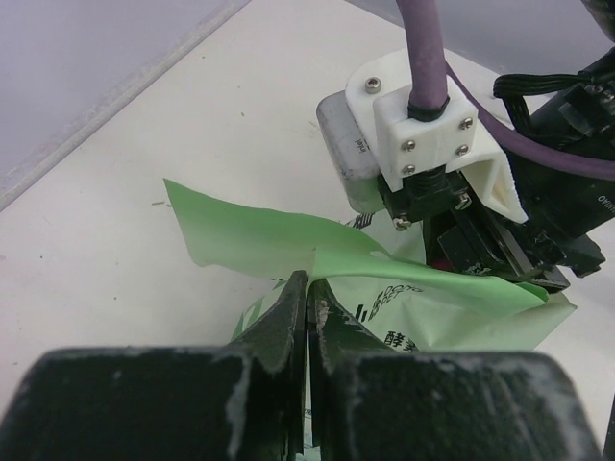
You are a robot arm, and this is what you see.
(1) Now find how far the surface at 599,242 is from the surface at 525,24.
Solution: It comes to 368 mm.
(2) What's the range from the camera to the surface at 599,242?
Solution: About 495 mm.
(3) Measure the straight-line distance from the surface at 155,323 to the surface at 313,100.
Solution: approx 370 mm
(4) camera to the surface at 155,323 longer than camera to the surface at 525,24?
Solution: No.
